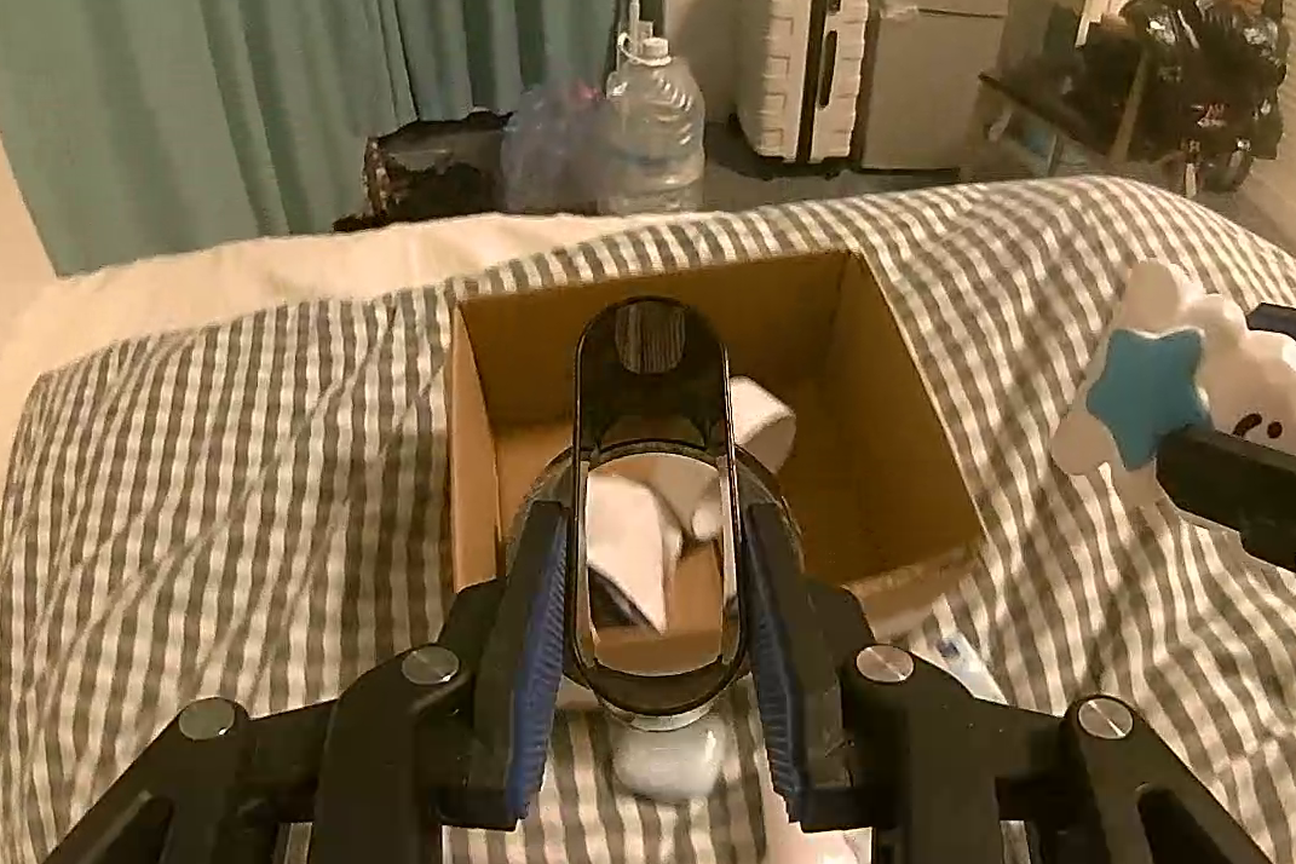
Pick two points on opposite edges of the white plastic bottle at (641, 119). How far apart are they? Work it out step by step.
True span ≈ 22.8 cm
Opposite edges: (604, 117), (702, 124)
Span in the image = √((702 − 604)² + (124 − 117)²) = 98 px
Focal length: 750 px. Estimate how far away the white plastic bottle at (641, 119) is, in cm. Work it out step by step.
Depth = focal length × true span ÷ span in the image = 750 × 22.8 ÷ 98 = 174.5 cm
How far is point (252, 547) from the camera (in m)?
0.366
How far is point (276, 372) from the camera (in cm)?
46.9
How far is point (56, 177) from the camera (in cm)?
68.2
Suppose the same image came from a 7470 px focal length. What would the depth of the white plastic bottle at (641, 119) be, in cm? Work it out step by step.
Depth = focal length × true span ÷ span in the image = 7470 × 22.8 ÷ 98 = 1737.9 cm
